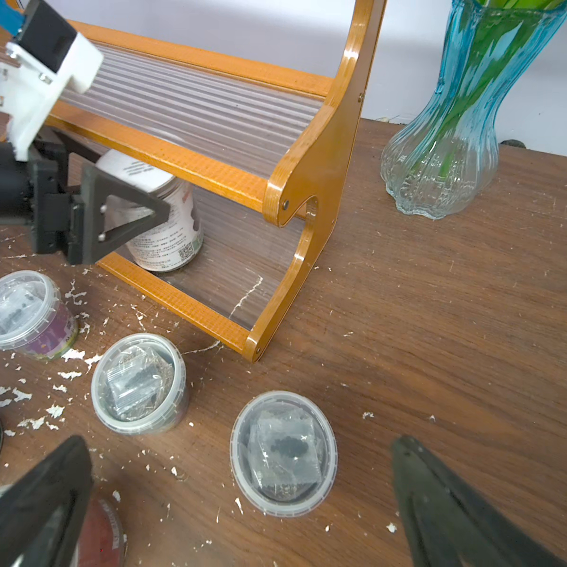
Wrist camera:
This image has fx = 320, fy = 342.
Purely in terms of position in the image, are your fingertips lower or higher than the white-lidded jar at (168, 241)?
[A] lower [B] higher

[A]

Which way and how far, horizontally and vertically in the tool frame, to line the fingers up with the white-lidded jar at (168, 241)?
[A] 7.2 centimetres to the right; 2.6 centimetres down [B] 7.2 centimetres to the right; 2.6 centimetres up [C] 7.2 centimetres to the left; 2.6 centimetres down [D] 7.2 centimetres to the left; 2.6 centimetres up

[C]

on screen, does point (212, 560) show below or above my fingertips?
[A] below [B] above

[A]

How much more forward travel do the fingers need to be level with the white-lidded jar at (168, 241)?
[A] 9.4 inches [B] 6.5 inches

[A]

